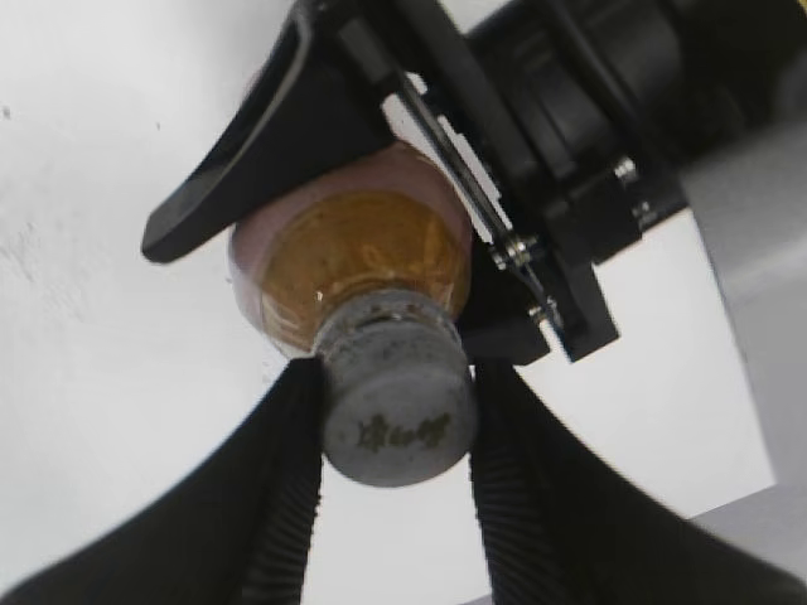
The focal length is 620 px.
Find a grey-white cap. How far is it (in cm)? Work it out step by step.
Position in the image: (399, 425)
Edge pixels: (388, 291), (405, 484)
Span in the image = √((405 − 388)² + (484 − 291)²) = 194 px
Physical span ≈ 3.5 cm
Distance = focal length × physical span / span in the image = 620 × 3.5 / 194 = 11.2 cm
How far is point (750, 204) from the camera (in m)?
0.078
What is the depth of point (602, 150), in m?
0.120
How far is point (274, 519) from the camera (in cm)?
7.6
